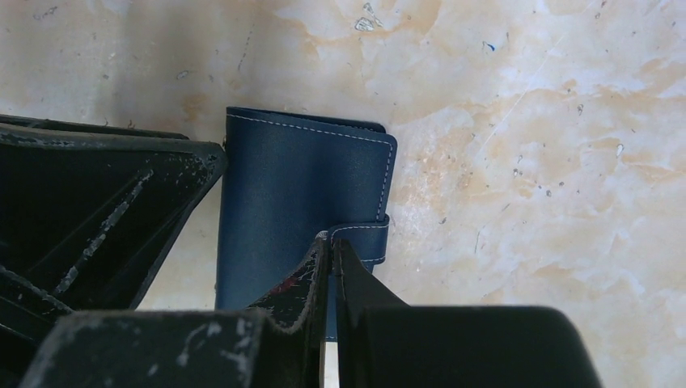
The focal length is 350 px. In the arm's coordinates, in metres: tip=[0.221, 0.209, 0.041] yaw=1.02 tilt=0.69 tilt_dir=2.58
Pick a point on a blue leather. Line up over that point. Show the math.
Blue leather: pixel (308, 174)
Spot straight below the gripper: (334, 233)
Offset right in the image ≈ -0.011 m
Offset up in the image ≈ 0.028 m
Image right, in the arm's axes = (cos(yaw), sin(yaw)) = (cos(1.02), sin(1.02)) = (0.523, 0.852)
Image up, in the arm's axes = (-sin(yaw), cos(yaw)) = (-0.852, 0.523)
Move = offset right · image right + offset up · image up = -0.011 · (0.523, 0.852) + 0.028 · (-0.852, 0.523) = (-0.030, 0.005) m
New position = tip + move = (0.221, 0.209) + (-0.030, 0.005) = (0.191, 0.214) m
Length of the move = √((-0.030)² + 0.005²) = 0.030 m
Lined up already (within 0.02 m)? 0.030 ≥ 0.02, so no
